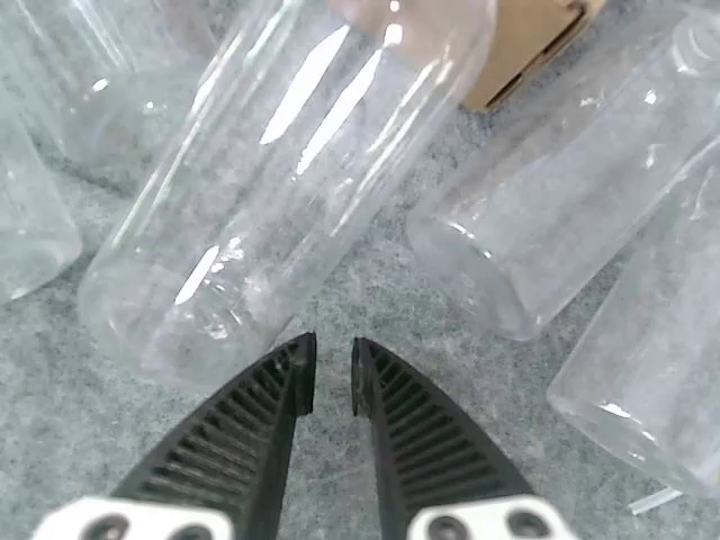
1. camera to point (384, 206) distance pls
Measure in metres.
0.142 metres
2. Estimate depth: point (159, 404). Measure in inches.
5.2 inches
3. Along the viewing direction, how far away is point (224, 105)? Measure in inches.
5.5 inches
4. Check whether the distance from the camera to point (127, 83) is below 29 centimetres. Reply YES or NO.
YES
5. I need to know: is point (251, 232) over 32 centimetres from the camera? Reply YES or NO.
NO
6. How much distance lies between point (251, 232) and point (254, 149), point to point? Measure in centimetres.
2.3 centimetres
